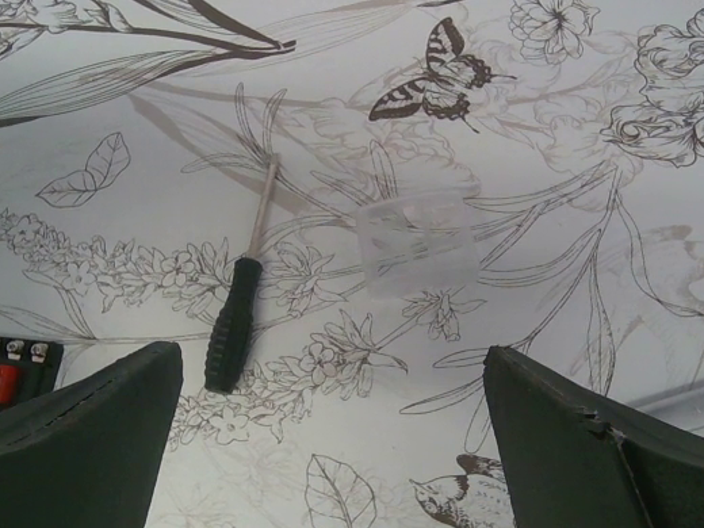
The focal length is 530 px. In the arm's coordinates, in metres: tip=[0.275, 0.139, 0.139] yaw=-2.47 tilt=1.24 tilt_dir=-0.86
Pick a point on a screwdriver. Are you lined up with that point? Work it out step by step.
Screwdriver: at (232, 331)
Going straight down, the gripper lands at: (360, 418)
Offset right in the picture ≈ -0.064 m
Offset up in the picture ≈ 0.043 m
Picture right, in the arm's axes = (cos(yaw), sin(yaw)) = (cos(-2.47), sin(-2.47)) = (-0.783, -0.622)
Picture up, in the arm's axes = (-sin(yaw), cos(yaw)) = (0.622, -0.783)
Move = offset right × picture right + offset up × picture up = -0.064 × (-0.783, -0.622) + 0.043 × (0.622, -0.783) = (0.077, 0.006) m
Target = tip + move = (0.275, 0.139) + (0.077, 0.006) = (0.352, 0.145) m
Length of the move = √(0.077² + 0.006²) = 0.077 m
Lined up (within 0.02 m)? 0.077 ≥ 0.02, so no
